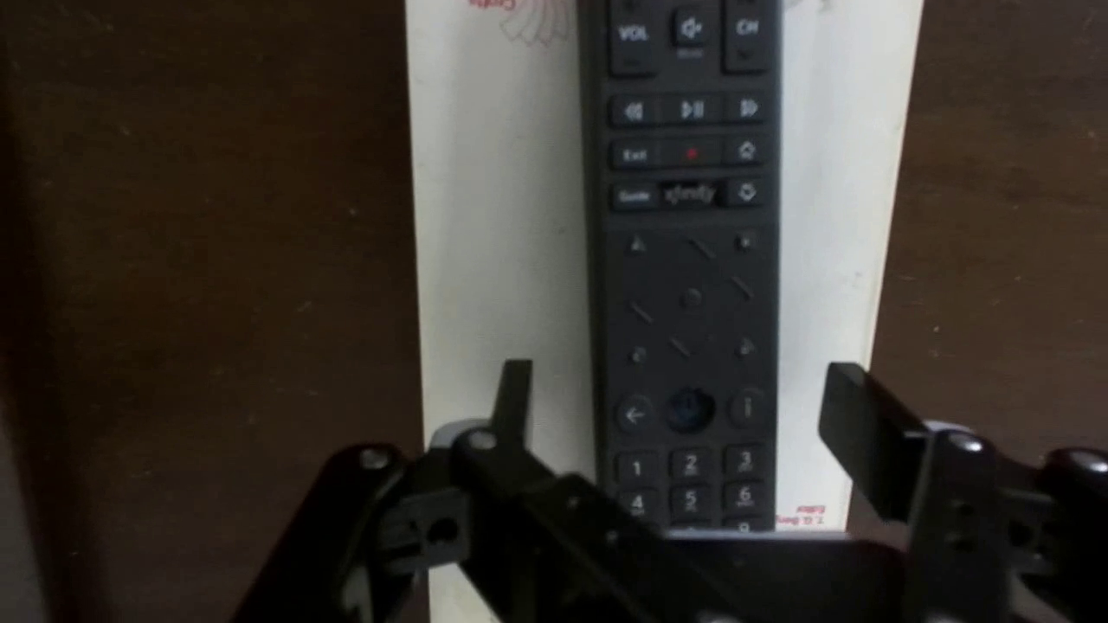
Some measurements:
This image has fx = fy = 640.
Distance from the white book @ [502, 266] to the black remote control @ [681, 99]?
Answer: 2.4in
